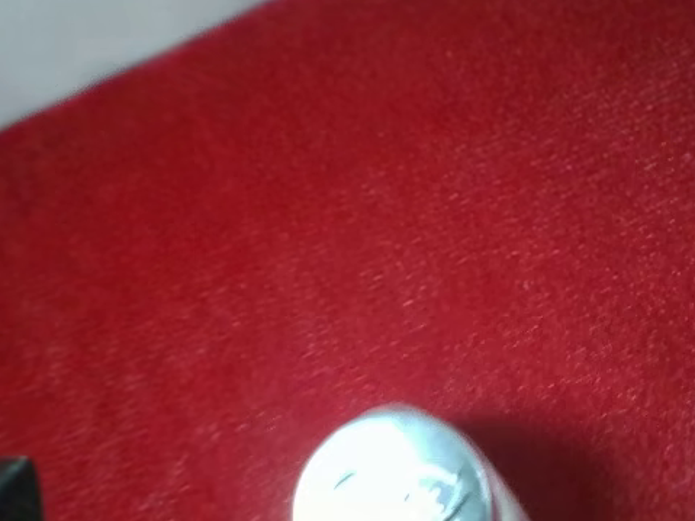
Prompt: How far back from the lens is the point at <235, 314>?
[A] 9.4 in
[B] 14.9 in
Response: [A]

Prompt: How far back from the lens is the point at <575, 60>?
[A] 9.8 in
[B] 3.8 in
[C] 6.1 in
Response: [A]

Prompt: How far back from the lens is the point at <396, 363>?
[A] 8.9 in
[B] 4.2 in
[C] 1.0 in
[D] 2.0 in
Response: [A]

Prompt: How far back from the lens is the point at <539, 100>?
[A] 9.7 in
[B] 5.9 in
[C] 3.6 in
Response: [A]

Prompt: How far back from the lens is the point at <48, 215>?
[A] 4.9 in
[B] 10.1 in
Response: [B]

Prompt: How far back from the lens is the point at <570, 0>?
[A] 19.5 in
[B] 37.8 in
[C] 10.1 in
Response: [C]

